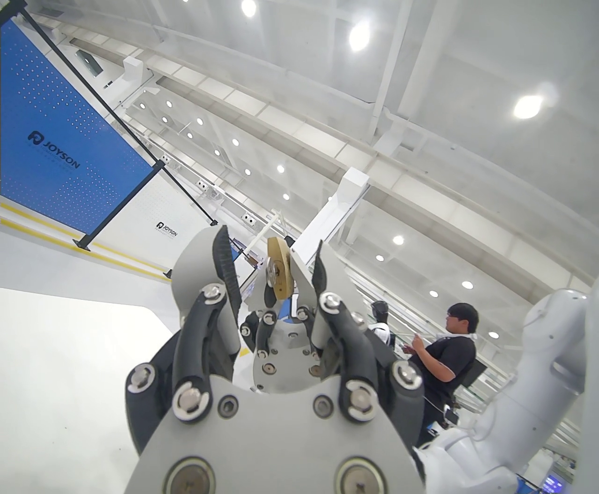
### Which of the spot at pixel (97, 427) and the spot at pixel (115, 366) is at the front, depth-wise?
the spot at pixel (97, 427)

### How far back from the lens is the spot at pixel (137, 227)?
around 2557 millimetres

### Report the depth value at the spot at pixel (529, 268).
around 3725 millimetres

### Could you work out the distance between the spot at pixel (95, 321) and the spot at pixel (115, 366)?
around 121 millimetres

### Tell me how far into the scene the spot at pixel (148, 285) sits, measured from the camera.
around 2542 millimetres

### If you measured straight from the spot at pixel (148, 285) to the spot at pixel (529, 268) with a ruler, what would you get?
around 6111 millimetres

